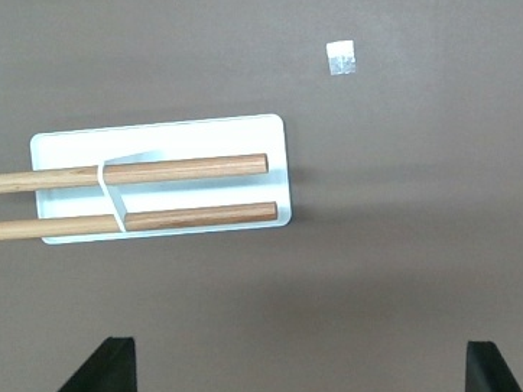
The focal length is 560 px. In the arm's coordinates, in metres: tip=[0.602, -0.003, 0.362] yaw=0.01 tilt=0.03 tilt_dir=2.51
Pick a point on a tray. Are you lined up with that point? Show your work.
Tray: pixel (161, 133)
Spot straight below the gripper: (336, 176)
Gap right in the picture ≈ -0.166 m
Gap up in the picture ≈ 0.045 m
Picture right, in the arm's axes = (cos(yaw), sin(yaw)) = (cos(0.01), sin(0.01)) = (1.000, 0.010)
Picture up, in the arm's axes = (-sin(yaw), cos(yaw)) = (-0.010, 1.000)
Move = gap right · picture right + gap up · picture up = -0.166 · (1.000, 0.010) + 0.045 · (-0.010, 1.000) = (-0.166, 0.043) m
Target = tip + move = (0.602, -0.003) + (-0.166, 0.043) = (0.436, 0.040) m
Distance to move = √((-0.166)² + 0.043²) = 0.171 m
Lined up (within 0.02 m)? 0.171 ≥ 0.02, so no
